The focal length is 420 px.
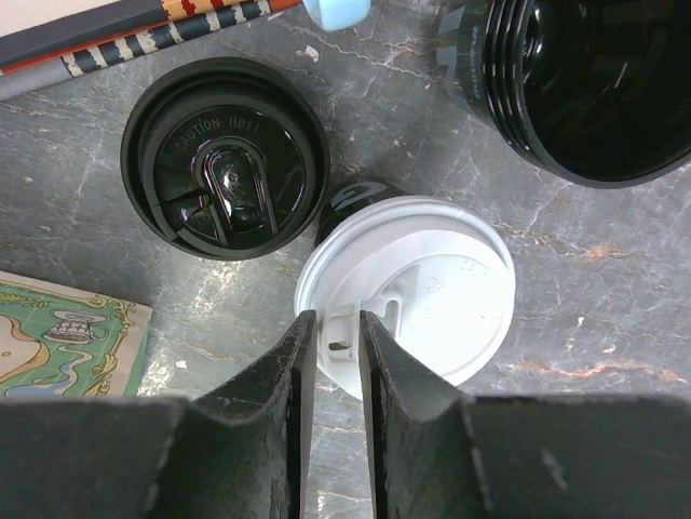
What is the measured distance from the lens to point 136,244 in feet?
0.773

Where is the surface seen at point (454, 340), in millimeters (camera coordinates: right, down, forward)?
(44, 32, 168)

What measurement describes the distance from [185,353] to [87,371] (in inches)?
2.93

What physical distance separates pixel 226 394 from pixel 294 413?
0.029m

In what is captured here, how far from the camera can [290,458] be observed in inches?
3.85

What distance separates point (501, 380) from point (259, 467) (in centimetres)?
30.7

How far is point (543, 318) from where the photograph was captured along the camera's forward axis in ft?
1.017

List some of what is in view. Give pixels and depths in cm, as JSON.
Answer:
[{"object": "black-lidded cup", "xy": [225, 157], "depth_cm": 17.2}, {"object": "white-lidded cup", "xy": [417, 288], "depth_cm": 15.5}, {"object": "glossy black mug", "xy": [582, 88], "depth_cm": 18.6}]

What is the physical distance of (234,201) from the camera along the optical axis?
182 millimetres

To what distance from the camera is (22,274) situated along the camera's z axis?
0.232 meters

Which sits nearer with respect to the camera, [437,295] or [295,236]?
[437,295]

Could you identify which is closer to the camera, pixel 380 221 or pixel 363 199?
pixel 380 221

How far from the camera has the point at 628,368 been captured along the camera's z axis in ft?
1.149

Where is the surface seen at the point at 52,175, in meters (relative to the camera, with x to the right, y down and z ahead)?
(-0.148, -0.043, 0.213)

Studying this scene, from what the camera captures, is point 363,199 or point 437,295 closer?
point 437,295

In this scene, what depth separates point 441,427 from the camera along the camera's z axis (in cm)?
4.4

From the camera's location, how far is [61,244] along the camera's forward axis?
0.229 m

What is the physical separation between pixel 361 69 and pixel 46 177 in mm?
169
